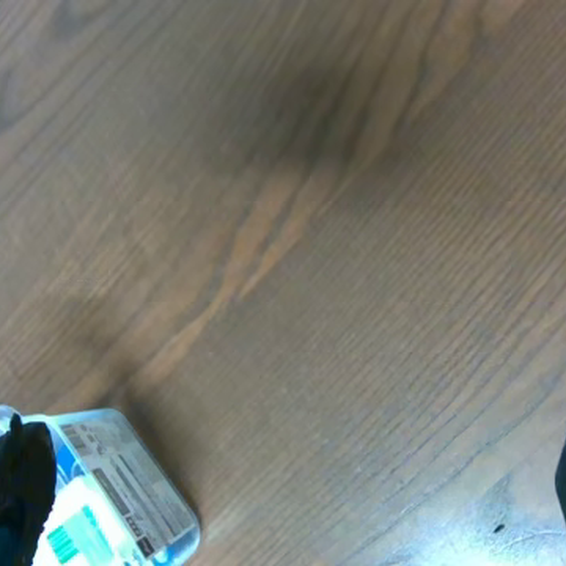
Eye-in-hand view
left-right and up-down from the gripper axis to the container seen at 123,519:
100 millimeters left / 161 millimeters down.
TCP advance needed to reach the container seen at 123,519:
124 millimeters.
